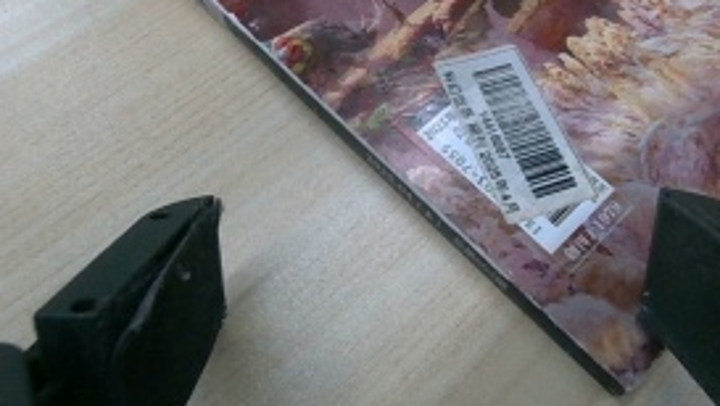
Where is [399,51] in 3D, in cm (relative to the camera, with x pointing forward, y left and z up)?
(12.6, -0.9, 3.4)

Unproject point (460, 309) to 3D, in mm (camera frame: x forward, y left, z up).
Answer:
(108, -19, -20)

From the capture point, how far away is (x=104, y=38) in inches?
5.43

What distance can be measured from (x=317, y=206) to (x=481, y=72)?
46 mm

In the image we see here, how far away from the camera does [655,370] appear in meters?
0.10

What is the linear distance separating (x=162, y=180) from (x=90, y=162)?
16 mm

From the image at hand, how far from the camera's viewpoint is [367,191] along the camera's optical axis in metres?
0.12

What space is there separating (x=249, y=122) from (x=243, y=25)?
2.3 cm

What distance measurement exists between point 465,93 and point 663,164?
43 mm

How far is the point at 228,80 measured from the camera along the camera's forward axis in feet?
0.43

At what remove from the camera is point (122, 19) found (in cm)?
14.0

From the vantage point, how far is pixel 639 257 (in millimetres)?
106

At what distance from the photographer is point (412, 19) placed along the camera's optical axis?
0.13 m

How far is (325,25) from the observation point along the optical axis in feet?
0.43

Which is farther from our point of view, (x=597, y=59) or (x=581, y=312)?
(x=597, y=59)

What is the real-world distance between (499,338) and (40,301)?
8.6 centimetres

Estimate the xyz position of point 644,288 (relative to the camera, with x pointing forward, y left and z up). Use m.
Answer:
(0.101, -0.051, -0.015)

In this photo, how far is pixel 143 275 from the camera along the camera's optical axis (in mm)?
71

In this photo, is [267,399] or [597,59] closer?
[267,399]

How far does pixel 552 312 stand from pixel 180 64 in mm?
98
